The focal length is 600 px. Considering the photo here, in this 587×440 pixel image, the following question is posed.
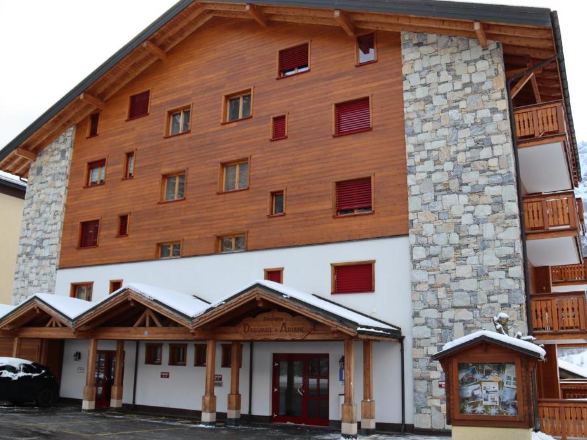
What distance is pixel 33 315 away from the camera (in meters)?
20.9

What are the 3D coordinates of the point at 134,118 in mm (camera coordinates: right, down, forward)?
(-6311, -4037, 23868)

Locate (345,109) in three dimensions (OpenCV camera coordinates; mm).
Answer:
(1636, -3496, 19072)

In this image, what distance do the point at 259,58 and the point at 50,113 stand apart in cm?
952

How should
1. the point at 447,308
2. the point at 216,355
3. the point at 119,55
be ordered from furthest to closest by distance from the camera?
the point at 119,55
the point at 216,355
the point at 447,308

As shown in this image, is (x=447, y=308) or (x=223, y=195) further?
(x=223, y=195)

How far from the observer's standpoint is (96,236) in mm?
23701

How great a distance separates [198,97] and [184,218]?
464 centimetres

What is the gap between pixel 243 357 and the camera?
18709 millimetres

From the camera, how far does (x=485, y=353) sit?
10.4 meters

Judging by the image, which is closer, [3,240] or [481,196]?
[481,196]

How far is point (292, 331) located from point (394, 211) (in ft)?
15.2

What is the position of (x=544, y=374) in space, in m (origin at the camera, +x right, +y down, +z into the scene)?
(8.04, 4.96, 19.25)

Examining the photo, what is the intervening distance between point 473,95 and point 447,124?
1.07m

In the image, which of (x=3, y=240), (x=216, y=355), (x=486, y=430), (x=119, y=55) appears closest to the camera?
(x=486, y=430)

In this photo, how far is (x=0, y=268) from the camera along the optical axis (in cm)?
3312

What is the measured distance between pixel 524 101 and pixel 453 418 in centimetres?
1350

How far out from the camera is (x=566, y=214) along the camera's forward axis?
51.3ft

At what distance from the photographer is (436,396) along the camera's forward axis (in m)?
15.4

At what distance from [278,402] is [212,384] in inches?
85.7

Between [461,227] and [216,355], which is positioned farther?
[216,355]

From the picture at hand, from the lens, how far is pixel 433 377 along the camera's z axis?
1557cm

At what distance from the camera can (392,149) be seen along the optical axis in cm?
1772
